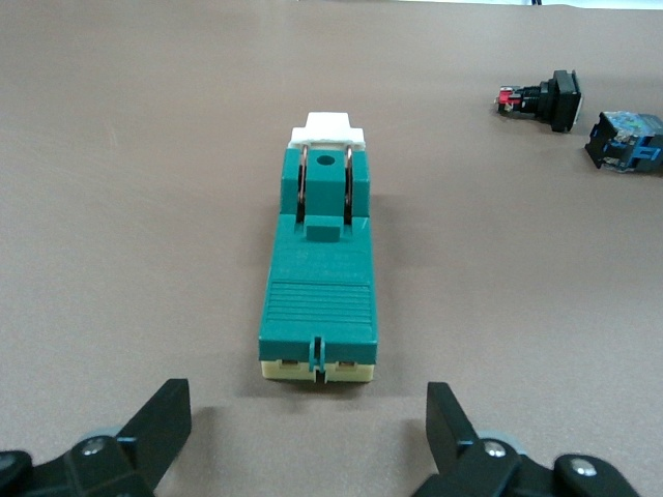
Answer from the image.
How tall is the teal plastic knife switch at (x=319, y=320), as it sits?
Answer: Its top is 4.9 cm up.
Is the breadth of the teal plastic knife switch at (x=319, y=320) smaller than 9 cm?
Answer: Yes
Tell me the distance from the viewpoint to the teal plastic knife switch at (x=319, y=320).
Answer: I'd say 14.9 cm.
